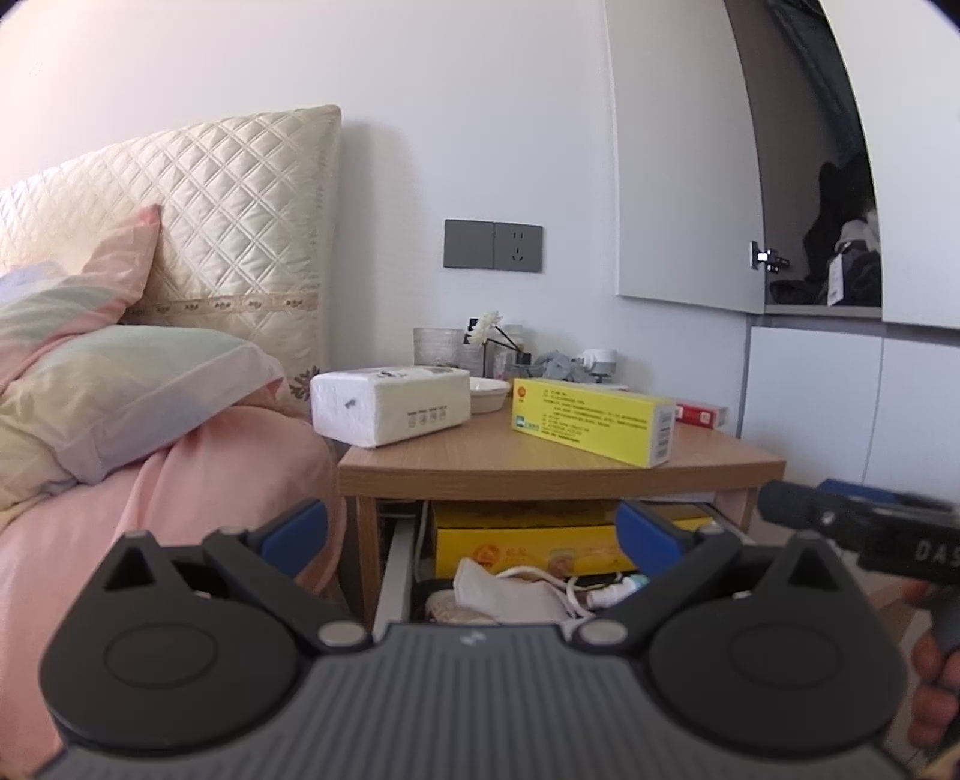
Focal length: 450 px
Camera-frame coordinates of the white tissue pack (x right, y down, z forward), in inches?

(-3.5, 0.3, 13.8)

